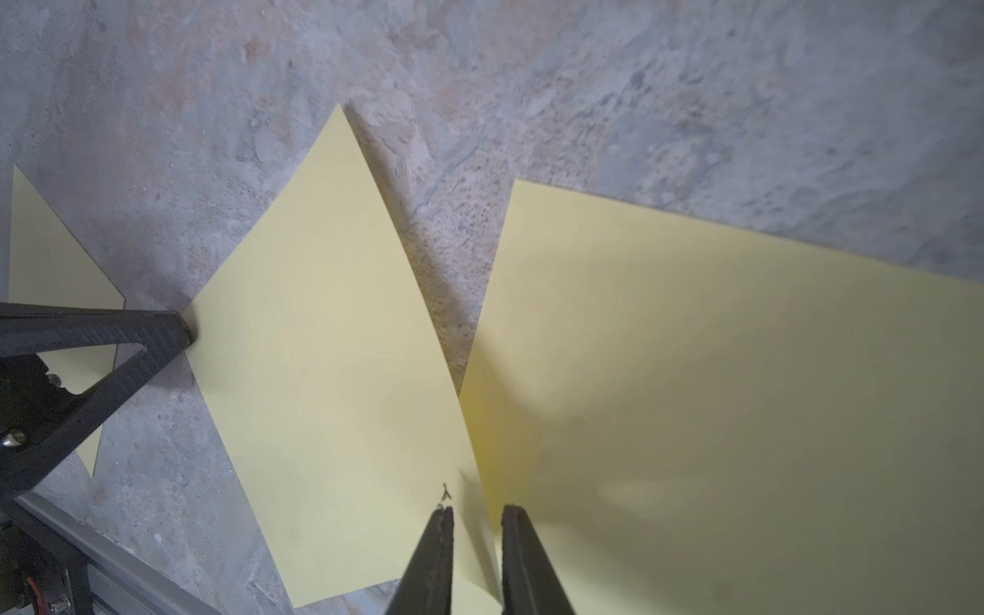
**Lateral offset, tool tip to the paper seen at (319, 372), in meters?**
0.064 left

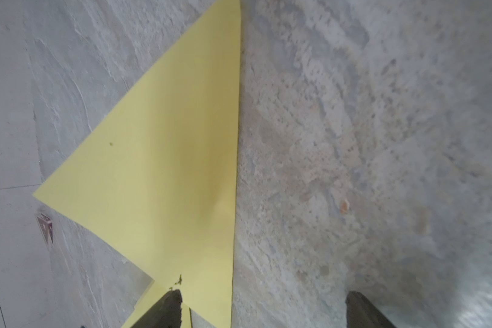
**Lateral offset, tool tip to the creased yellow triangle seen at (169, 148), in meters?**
0.064 left

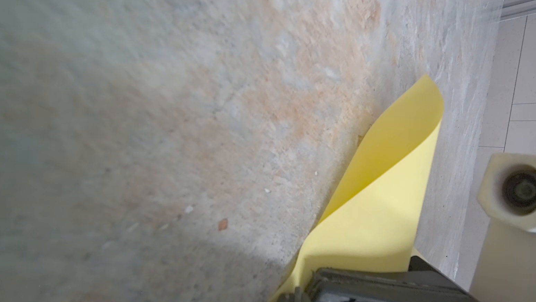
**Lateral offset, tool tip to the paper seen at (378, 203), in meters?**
0.037 right

